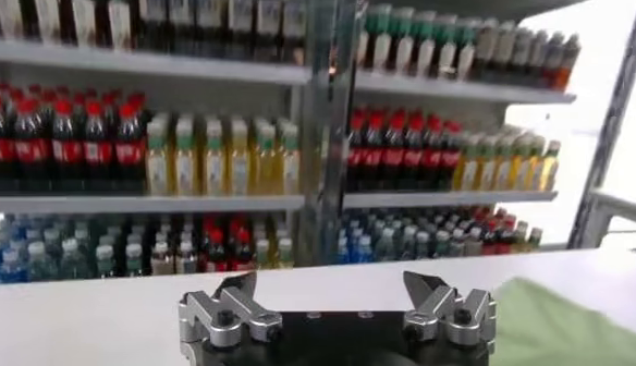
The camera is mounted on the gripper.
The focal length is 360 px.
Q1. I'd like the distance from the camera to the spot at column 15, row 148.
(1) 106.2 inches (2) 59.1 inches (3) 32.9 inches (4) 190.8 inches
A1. 3

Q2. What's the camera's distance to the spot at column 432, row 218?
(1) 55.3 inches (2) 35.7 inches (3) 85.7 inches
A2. 1

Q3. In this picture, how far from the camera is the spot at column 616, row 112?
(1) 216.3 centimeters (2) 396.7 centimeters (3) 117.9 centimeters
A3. 3

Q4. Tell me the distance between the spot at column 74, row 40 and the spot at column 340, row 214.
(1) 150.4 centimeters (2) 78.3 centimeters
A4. 2

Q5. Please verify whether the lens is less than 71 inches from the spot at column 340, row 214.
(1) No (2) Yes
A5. 2

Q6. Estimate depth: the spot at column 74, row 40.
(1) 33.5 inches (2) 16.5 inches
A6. 1

